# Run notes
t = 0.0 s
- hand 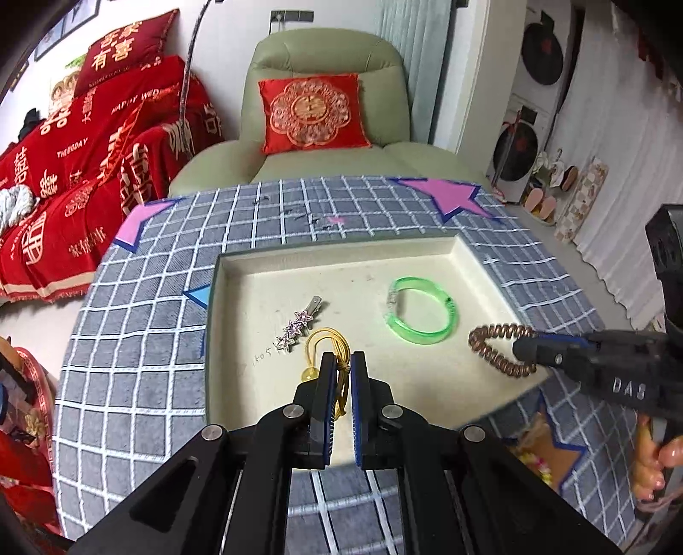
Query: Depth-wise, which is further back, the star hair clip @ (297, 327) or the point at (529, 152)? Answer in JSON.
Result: {"estimate": "point at (529, 152)"}
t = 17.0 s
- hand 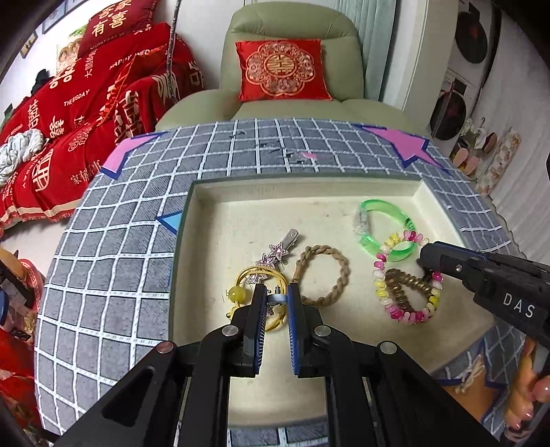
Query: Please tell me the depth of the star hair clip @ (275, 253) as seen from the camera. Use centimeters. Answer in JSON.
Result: {"estimate_cm": 17.7}
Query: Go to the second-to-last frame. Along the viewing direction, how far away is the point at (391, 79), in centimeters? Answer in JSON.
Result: {"estimate_cm": 92.2}
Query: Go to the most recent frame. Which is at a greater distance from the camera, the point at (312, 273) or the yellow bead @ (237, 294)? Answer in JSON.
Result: {"estimate": "point at (312, 273)"}
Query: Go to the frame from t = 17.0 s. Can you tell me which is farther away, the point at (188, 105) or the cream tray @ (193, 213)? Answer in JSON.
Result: {"estimate": "point at (188, 105)"}
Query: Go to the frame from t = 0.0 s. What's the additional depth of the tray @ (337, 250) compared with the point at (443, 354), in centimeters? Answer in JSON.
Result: {"estimate_cm": 5.7}
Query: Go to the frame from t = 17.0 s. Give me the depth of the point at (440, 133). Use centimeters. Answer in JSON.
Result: {"estimate_cm": 123.7}
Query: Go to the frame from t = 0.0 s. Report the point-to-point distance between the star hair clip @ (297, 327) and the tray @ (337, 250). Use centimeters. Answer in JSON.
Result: {"estimate_cm": 10.3}
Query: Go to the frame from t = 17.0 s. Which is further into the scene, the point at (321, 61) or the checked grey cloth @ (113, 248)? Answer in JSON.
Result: {"estimate": "point at (321, 61)"}
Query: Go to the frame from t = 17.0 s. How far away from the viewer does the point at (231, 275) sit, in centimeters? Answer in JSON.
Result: {"estimate_cm": 17.3}
